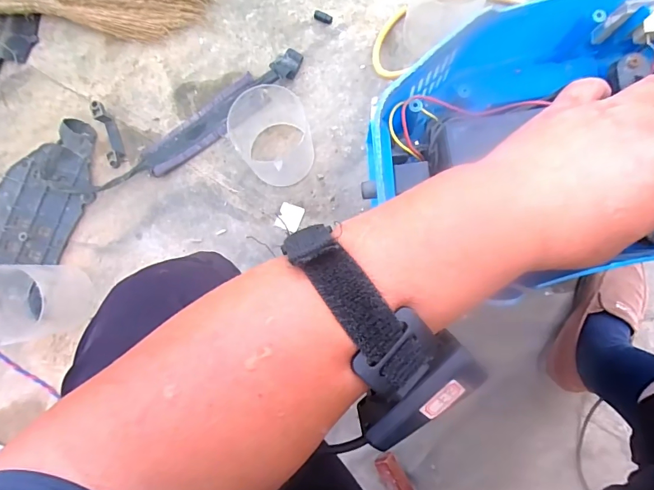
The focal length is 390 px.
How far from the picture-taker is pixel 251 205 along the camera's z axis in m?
0.706

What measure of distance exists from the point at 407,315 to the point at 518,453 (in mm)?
614

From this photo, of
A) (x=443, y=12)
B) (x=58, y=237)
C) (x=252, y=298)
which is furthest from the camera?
(x=58, y=237)

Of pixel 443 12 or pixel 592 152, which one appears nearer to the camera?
pixel 592 152

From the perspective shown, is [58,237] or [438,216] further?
[58,237]

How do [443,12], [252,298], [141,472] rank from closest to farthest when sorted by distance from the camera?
[141,472] < [252,298] < [443,12]

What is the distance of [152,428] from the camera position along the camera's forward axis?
5.47 inches

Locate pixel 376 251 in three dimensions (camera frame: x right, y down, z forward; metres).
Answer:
(0.022, 0.003, 0.171)

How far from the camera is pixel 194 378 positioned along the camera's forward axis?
148 millimetres

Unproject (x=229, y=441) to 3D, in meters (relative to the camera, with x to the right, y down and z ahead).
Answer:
(-0.036, 0.072, 0.144)

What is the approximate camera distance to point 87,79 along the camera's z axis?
720 millimetres

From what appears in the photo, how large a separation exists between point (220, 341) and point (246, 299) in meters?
0.021

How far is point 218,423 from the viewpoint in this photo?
0.144m

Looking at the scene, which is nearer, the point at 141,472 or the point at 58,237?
the point at 141,472

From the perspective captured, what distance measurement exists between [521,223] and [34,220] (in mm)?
807

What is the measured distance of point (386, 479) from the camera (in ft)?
2.076

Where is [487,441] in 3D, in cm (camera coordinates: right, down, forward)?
(26.2, 32.0, 64.4)

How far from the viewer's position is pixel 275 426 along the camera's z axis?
0.496 ft

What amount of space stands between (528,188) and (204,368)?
0.162 m

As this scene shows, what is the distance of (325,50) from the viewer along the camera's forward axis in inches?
28.14

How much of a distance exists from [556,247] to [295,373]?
132 mm

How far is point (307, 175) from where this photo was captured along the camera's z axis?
700mm

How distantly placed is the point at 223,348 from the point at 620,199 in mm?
188
